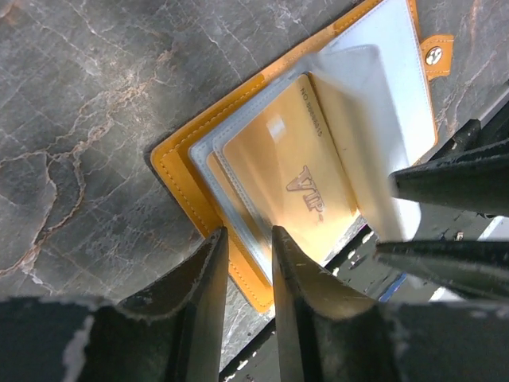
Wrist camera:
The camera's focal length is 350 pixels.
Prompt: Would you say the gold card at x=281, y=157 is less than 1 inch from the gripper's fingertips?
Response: No

